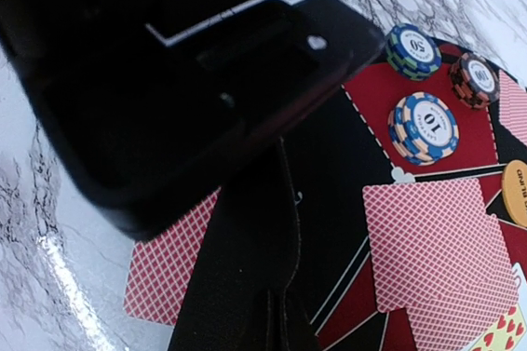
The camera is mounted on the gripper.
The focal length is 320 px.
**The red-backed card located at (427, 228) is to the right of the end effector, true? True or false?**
True.

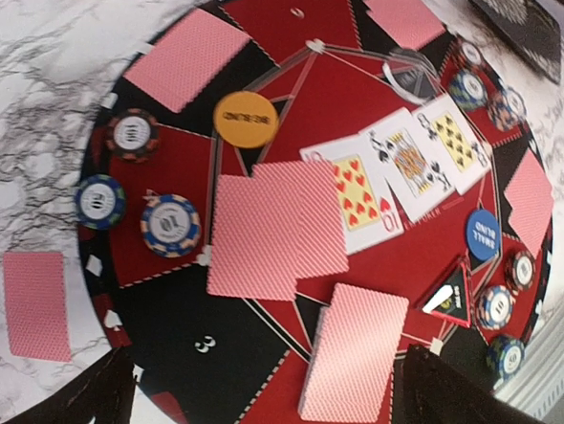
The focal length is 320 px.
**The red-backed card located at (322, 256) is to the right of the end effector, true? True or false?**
True.

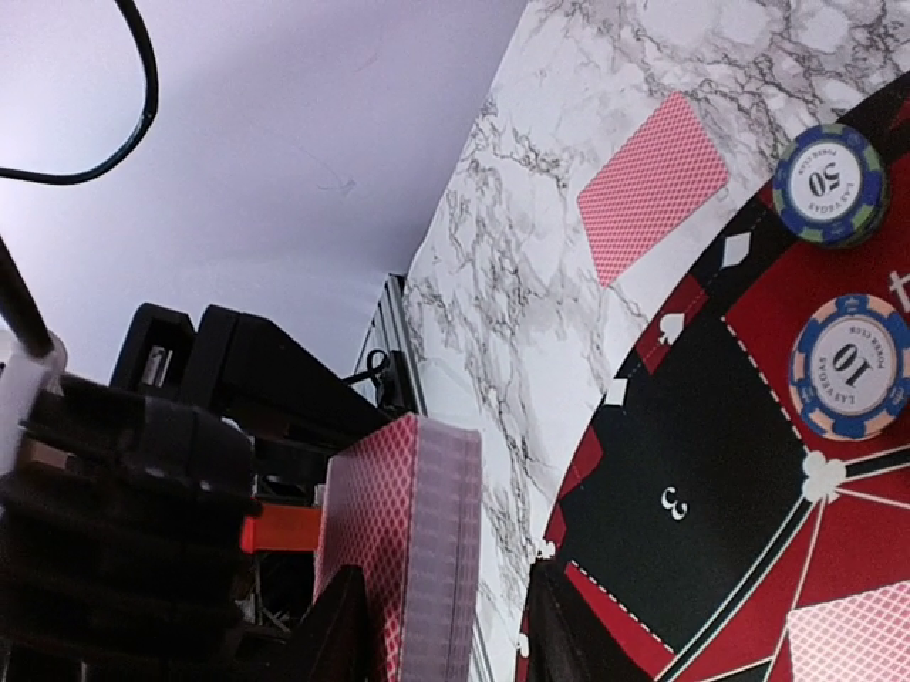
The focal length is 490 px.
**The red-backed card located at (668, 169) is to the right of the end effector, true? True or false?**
True.

